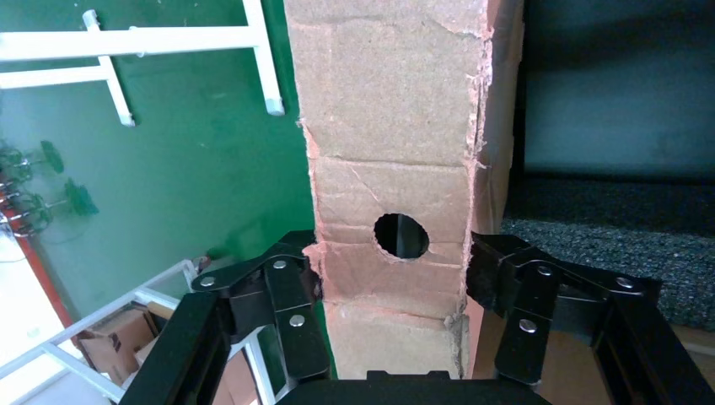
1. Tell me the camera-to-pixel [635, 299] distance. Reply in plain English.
Approximately 10.2 cm.
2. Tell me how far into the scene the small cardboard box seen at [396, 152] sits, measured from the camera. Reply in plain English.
I'd say 11.3 cm.
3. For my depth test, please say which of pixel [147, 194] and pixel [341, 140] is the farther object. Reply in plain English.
Pixel [147, 194] sits farther back.
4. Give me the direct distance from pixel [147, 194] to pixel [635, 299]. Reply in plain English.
246.9 cm
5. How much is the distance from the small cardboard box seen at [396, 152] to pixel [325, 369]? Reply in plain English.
Best guess: 6.5 cm.
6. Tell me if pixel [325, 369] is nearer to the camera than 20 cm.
yes
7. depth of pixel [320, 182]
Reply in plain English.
Pixel [320, 182] sits about 12.1 cm away.
